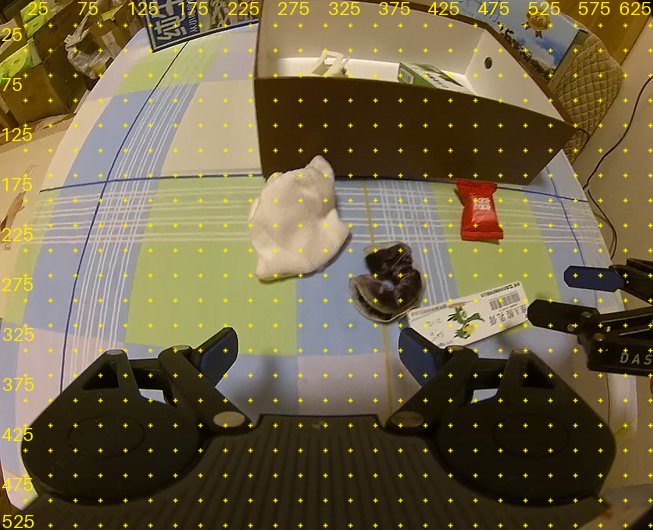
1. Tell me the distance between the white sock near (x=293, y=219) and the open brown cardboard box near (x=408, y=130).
The estimated distance from the open brown cardboard box near (x=408, y=130) to the white sock near (x=293, y=219) is 12.6 cm.
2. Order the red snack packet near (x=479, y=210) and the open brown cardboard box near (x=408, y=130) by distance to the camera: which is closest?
Looking at the red snack packet near (x=479, y=210) and the open brown cardboard box near (x=408, y=130), the camera sits closer to the open brown cardboard box.
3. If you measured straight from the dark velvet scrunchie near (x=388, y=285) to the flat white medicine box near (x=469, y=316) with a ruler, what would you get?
The vector from the dark velvet scrunchie near (x=388, y=285) to the flat white medicine box near (x=469, y=316) has a length of 7.5 cm.
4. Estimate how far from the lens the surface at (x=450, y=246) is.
As far as I can tell, the surface at (x=450, y=246) is 28.0 cm from the camera.
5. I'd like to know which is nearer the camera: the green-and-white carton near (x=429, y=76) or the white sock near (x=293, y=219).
Between the green-and-white carton near (x=429, y=76) and the white sock near (x=293, y=219), the lens is nearest to the white sock.
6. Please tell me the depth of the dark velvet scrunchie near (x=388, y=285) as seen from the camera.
As far as I can tell, the dark velvet scrunchie near (x=388, y=285) is 22.2 cm from the camera.
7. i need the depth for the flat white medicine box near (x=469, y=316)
In this image, the depth of the flat white medicine box near (x=469, y=316) is roughly 22.2 cm.
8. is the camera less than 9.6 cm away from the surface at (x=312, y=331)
No
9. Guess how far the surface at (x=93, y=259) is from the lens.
The z-distance from the camera to the surface at (x=93, y=259) is 24.0 cm.
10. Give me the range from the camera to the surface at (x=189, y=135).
Along the camera's viewing axis, the surface at (x=189, y=135) is 30.9 cm out.
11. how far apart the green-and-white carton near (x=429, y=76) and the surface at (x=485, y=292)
The Euclidean distance from the green-and-white carton near (x=429, y=76) to the surface at (x=485, y=292) measures 28.5 cm.
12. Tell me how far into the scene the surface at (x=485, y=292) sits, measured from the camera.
Along the camera's viewing axis, the surface at (x=485, y=292) is 23.2 cm out.
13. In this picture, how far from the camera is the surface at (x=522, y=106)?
The surface at (x=522, y=106) is at a depth of 30.5 cm.
